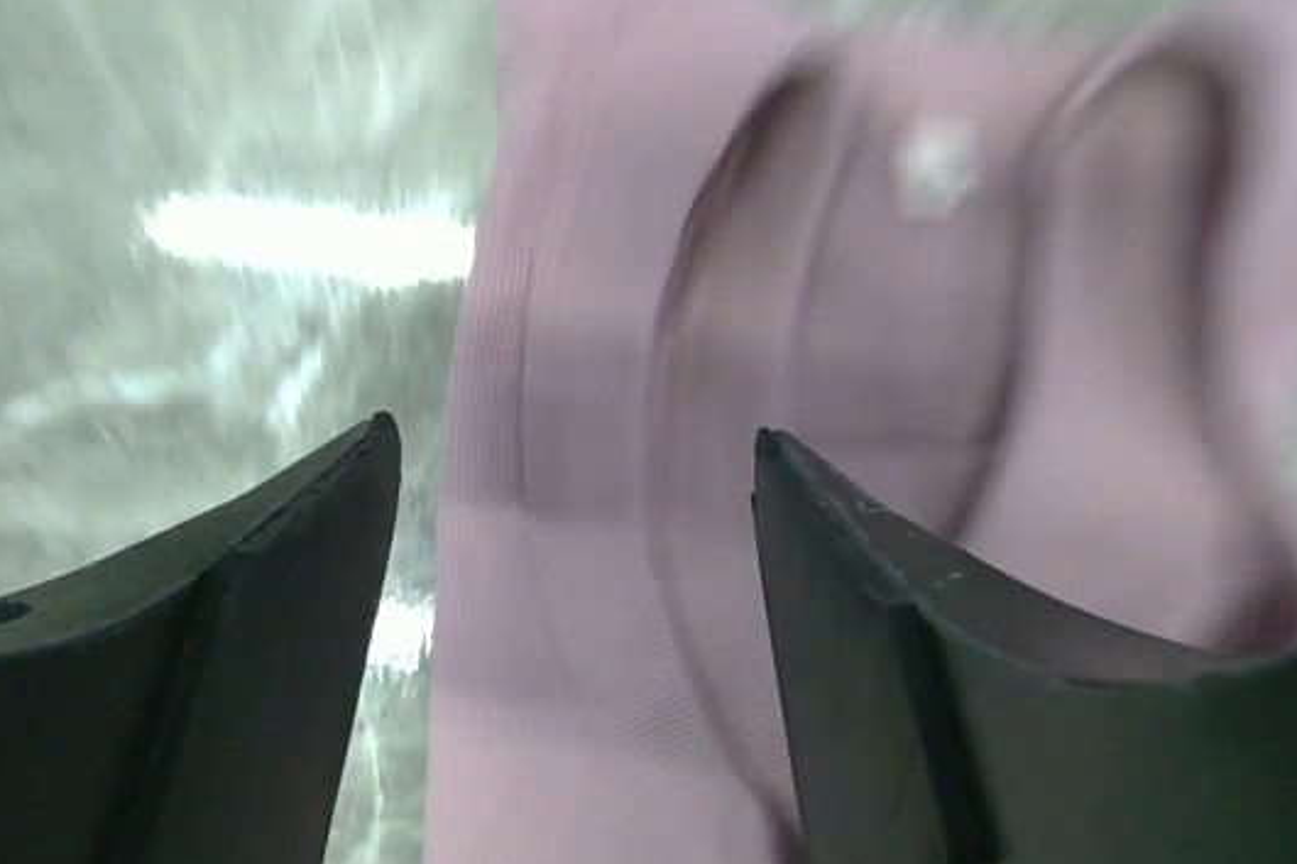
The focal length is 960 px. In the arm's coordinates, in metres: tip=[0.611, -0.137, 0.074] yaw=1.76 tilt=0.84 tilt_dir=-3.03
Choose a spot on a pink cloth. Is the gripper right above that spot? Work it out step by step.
Pink cloth: pixel (1058, 368)
Where the gripper would land: (565, 410)
Offset right in the picture ~ 0.102 m
Offset up in the picture ~ 0.009 m
Picture right, in the arm's axes = (cos(yaw), sin(yaw)) = (cos(1.76), sin(1.76)) = (-0.188, 0.982)
Picture up, in the arm's axes = (-sin(yaw), cos(yaw)) = (-0.982, -0.188)
Move = offset right * picture right + offset up * picture up = 0.102 * (-0.188, 0.982) + 0.009 * (-0.982, -0.188) = (-0.028, 0.098) m
Goal = tip + move = (0.611, -0.137) + (-0.028, 0.098) = (0.583, -0.039) m
Distance to move = sqrt((-0.028)**2 + 0.098**2) = 0.102 m
Lined up (within 0.02 m)? 0.102 >= 0.02, so no
